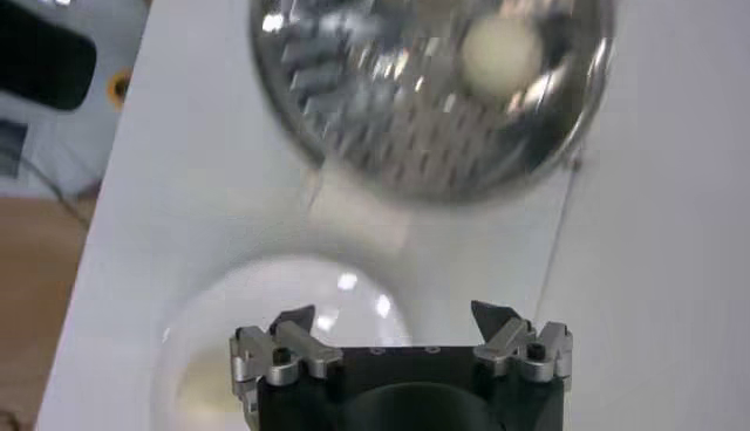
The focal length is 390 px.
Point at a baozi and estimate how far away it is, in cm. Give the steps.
Position in the image: (502, 47)
Edge pixels: (462, 58), (541, 58)
Apparent span = 541 - 462 = 79 px
Actual span: about 6.8 cm
Depth = focal length * actual span / apparent span = 390 * 6.8 / 79 = 33.6 cm
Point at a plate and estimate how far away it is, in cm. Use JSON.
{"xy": [260, 295], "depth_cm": 45.7}
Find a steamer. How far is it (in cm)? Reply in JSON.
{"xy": [387, 130], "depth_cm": 34.9}
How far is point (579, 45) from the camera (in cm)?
31.8
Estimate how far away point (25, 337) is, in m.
1.047
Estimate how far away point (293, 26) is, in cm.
31.6
